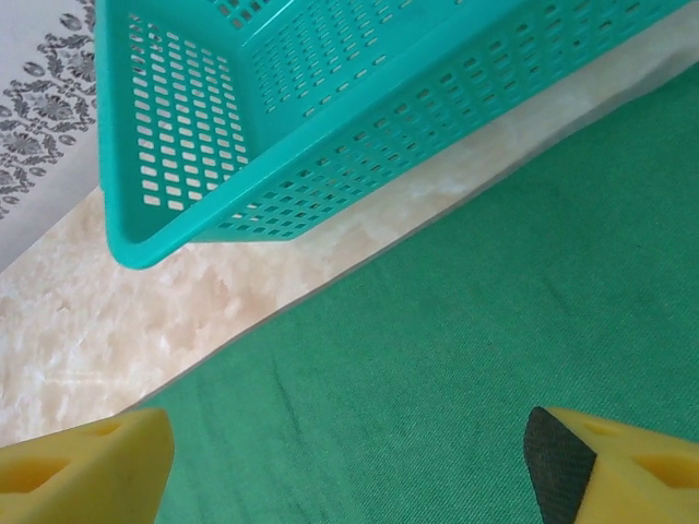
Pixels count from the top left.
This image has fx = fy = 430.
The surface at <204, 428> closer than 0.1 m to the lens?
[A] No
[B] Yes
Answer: [A]
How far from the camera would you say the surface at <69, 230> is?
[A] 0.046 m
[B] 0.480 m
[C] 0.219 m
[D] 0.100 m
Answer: [B]
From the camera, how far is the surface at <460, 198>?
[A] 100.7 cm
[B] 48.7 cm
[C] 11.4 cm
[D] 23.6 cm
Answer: [D]
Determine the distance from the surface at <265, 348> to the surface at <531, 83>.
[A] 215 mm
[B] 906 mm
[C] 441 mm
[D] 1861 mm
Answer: [A]
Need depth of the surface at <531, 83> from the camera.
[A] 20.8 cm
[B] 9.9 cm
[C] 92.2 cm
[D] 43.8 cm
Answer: [A]
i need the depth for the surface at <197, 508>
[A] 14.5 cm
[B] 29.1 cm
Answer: [B]
